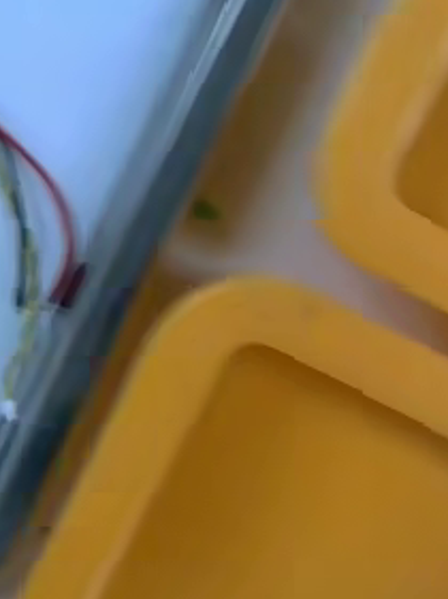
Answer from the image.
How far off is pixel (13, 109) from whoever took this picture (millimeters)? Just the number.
240
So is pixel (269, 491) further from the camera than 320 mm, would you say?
no
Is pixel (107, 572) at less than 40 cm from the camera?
yes
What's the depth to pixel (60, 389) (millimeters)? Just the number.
229
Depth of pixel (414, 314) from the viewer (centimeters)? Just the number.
24.7
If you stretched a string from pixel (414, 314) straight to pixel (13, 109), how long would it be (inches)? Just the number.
5.1
